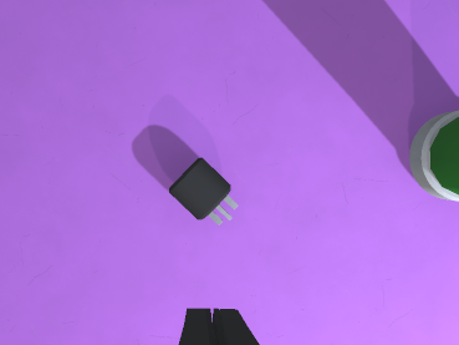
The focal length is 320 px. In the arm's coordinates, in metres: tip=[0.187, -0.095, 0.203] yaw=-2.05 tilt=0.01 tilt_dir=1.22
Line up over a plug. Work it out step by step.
Plug: at (203, 191)
Spot straight below the gripper: (199, 221)
Error right in the picture ≈ 0.002 m
Error up in the picture ≈ 0.036 m
Picture right, in the arm's axes = (cos(yaw), sin(yaw)) = (cos(-2.05), sin(-2.05)) = (-0.461, -0.887)
Picture up, in the arm's axes = (-sin(yaw), cos(yaw)) = (0.887, -0.461)
Move = error right × picture right + error up × picture up = 0.002 × (-0.461, -0.887) + 0.036 × (0.887, -0.461) = (0.031, -0.018) m
Goal = tip + move = (0.187, -0.095) + (0.031, -0.018) = (0.218, -0.113) m
Distance to move = √(0.031² + (-0.018)²) = 0.036 m
Lined up to begin with (within 0.02 m)? 0.036 ≥ 0.02, so no
